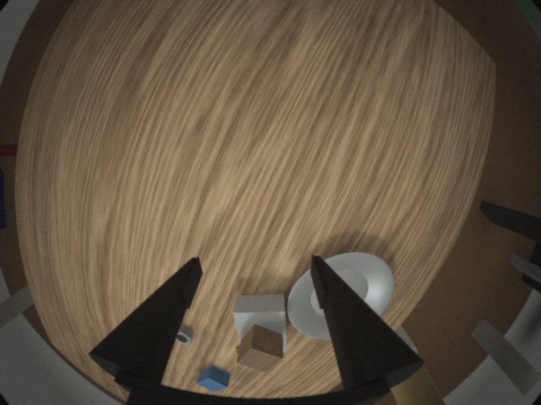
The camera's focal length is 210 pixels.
* **the block at pixel (260, 348) z distance from camera:** 191 mm
* **point (385, 90) z distance from camera:** 205 mm
* **point (390, 396) z distance from camera:** 1267 mm
* **the nut at pixel (187, 333) z distance from camera:** 270 mm
* **point (345, 270) z distance from camera:** 247 mm
* **the plate at pixel (357, 274) z distance from camera:** 248 mm
* **which nearer point (129, 202) vs point (227, 35):** Point (227, 35)
